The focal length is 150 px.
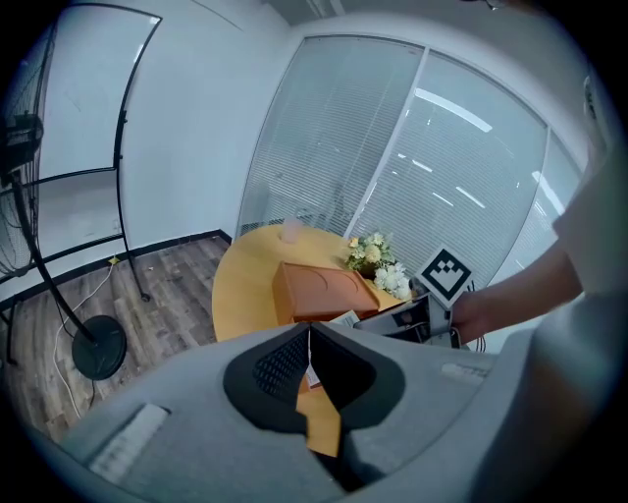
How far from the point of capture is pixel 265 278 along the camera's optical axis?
395 mm

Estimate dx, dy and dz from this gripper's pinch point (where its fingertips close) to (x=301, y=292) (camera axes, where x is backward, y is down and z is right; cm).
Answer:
(-19.5, 3.6, -2.9)

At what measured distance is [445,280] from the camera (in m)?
0.148

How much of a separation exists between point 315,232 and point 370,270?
0.398 meters

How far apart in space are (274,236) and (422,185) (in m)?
0.955

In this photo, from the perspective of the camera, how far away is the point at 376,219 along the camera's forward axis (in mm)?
969

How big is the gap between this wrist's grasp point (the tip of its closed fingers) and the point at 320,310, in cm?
18.5

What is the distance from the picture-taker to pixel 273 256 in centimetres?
49.6

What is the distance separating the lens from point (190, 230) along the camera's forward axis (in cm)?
139.2

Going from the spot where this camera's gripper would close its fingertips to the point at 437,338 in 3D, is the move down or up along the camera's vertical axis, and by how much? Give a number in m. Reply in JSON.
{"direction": "down", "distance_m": 0.061}

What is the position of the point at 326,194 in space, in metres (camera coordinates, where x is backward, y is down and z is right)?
(-1.087, -0.426, 0.109)

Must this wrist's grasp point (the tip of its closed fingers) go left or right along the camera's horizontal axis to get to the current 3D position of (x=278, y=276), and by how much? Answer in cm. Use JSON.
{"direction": "left", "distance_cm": 8.9}

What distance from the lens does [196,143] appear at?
0.966 meters

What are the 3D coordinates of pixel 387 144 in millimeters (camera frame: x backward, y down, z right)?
(-804, -698, 500)

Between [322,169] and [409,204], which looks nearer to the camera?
[409,204]

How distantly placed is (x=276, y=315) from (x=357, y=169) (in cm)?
103.0

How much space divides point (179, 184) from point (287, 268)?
1.511 meters

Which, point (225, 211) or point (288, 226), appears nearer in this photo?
point (288, 226)

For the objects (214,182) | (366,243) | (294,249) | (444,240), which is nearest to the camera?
(366,243)

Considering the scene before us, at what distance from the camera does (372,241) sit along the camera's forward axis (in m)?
0.532

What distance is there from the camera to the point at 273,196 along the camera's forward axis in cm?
131.0

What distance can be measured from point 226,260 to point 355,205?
905mm

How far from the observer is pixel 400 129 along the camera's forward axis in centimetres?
72.8

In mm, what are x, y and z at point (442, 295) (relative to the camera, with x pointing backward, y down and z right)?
(-145, 56, 161)

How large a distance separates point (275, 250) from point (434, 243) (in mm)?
1004

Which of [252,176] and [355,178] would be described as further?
[252,176]

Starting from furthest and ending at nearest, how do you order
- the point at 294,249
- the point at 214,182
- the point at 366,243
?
the point at 214,182 > the point at 294,249 > the point at 366,243
